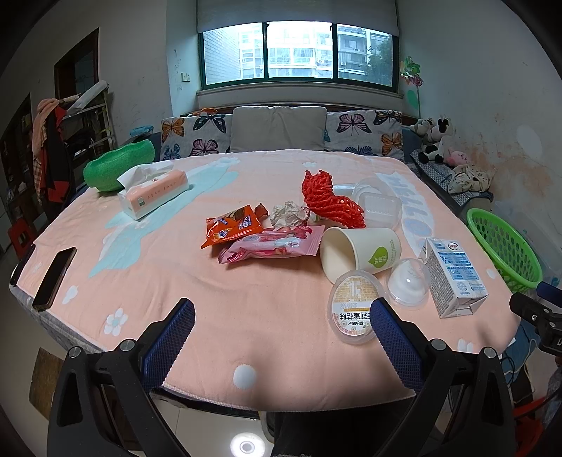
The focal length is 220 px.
**In the horizontal range covered by the round lidded cup located at [355, 309] and the orange wrapper located at [234, 225], is the round lidded cup located at [355, 309] at the left or right end?**
right

**Which side of the green roll located at [116, 169] needs a block so the orange wrapper located at [234, 225] can't slide sideways into it, left or right, from the camera's view?**
right

**Which half of the photo, left or right, would you crop off to keep the green roll located at [116, 169]?**
right

**With only the camera's flash as light, would the pink wrapper located at [270, 244] receive less flash light than the green roll located at [116, 169]?**
no

